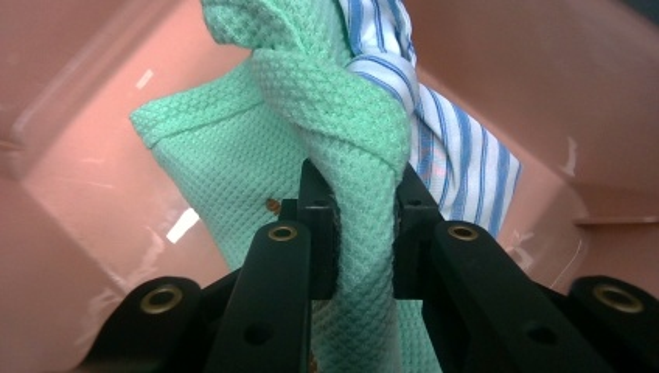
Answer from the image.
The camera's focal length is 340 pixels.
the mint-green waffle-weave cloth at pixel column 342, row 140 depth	3.4 inches
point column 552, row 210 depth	6.0 inches
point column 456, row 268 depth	2.5 inches
